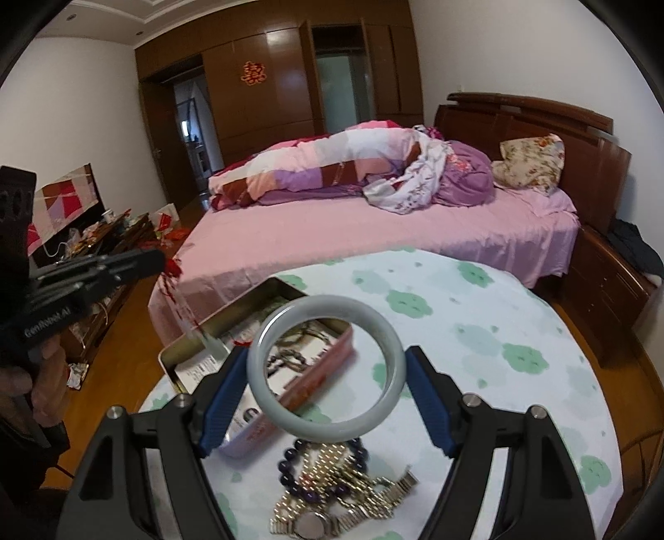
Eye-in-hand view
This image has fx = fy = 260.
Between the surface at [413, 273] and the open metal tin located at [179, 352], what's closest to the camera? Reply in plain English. It's the open metal tin located at [179, 352].
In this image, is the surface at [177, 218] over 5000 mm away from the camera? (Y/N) N
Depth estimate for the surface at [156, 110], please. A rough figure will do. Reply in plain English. Its depth is about 2249 mm.
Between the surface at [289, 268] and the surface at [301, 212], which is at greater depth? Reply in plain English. The more distant is the surface at [301, 212].
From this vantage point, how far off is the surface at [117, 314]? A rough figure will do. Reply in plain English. Depth: 1350 mm.
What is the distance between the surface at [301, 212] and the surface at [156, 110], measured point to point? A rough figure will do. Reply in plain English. The distance is about 3206 mm.
